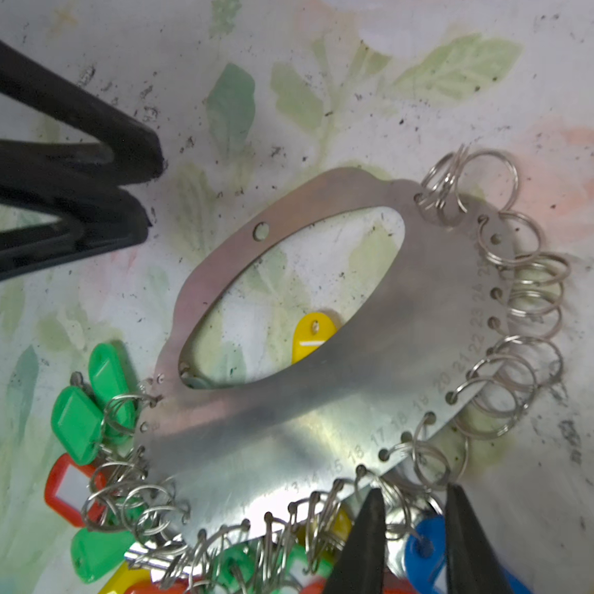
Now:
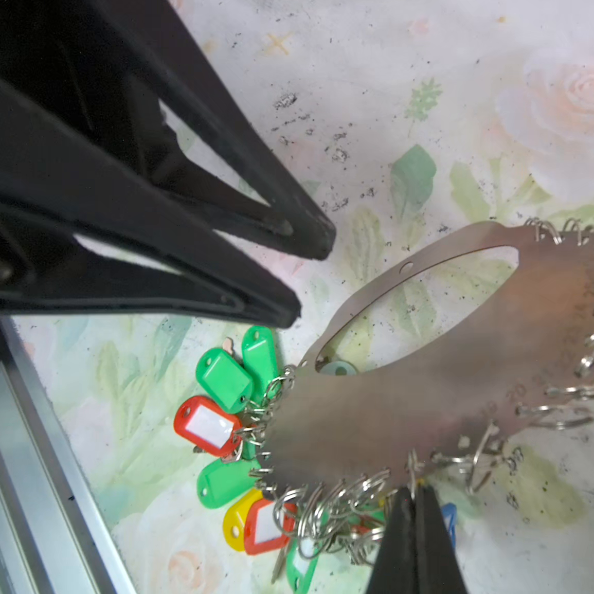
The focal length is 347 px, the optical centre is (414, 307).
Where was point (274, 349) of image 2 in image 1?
[122, 366]
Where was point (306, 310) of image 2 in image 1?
[149, 310]
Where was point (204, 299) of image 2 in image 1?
moved
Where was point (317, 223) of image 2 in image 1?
moved
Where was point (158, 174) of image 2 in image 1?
moved
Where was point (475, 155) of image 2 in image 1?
[295, 46]
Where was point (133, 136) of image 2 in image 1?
moved
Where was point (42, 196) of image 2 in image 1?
moved
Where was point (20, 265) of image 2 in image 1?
moved
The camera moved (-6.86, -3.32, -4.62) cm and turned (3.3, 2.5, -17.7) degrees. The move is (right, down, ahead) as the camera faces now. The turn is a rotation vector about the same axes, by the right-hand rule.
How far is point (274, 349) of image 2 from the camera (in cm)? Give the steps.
In image 1: (122, 366)
Lens distortion: small
Corrected for the turn = (122, 366) rotated by (-3.3, -2.5, 17.7) degrees = (87, 291)
Disparity in x = 87 - 274 = -187 px
Pixels from centre = 87 - 414 = -327 px
Depth = (focal length × move right - pixels from centre × move ahead) / disparity = (347 × (-6.86) - (-327) × (-4.62)) / (-187) = (-2380.42 - 1510.74) / (-187) = -3891.16 / (-187) = 20.8 cm
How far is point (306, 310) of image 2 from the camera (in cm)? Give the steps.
In image 1: (149, 310)
Lens distortion: small
Corrected for the turn = (149, 310) rotated by (-3.3, -2.5, 17.7) degrees = (135, 245)
Disparity in x = 135 - 306 = -171 px
Pixels from centre = 135 - 414 = -279 px
Depth = (focal length × move right - pixels from centre × move ahead) / disparity = (347 × (-6.86) - (-279) × (-4.62)) / (-171) = (-2380.42 - 1288.98) / (-171) = -3669.4 / (-171) = 21.5 cm
